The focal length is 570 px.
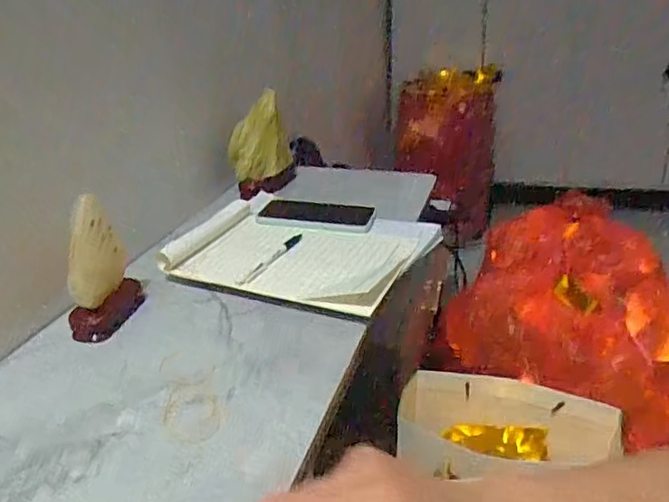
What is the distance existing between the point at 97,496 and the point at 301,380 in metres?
0.193

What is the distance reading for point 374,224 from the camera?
2.522 ft

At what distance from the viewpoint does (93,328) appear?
1.945 feet

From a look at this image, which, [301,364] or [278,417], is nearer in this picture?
[278,417]

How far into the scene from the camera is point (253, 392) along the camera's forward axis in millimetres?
490

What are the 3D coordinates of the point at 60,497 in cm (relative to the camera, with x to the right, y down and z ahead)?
(-20.1, 18.1, 40.5)

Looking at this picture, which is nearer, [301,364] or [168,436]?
[168,436]

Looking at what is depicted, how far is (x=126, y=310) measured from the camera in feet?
2.034

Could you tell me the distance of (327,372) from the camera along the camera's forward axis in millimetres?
529

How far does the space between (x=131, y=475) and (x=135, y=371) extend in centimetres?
13.6

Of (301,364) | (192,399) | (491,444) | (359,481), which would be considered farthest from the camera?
(491,444)

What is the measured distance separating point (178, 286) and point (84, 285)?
12.6 cm

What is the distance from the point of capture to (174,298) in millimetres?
661

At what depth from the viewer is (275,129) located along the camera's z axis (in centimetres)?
89.9

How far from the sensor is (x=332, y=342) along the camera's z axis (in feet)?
1.908

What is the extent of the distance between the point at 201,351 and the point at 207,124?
0.439 m

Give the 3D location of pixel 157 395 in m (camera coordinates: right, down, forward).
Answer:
(-0.159, 0.129, 0.501)

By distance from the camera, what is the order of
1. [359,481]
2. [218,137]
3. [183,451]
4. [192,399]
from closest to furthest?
[359,481]
[183,451]
[192,399]
[218,137]

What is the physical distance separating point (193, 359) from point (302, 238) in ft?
0.793

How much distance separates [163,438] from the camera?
454 millimetres

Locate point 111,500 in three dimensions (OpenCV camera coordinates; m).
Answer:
(-0.161, 0.180, 0.402)

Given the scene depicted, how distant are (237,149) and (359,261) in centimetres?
33.2

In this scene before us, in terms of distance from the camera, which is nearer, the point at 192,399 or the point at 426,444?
the point at 192,399
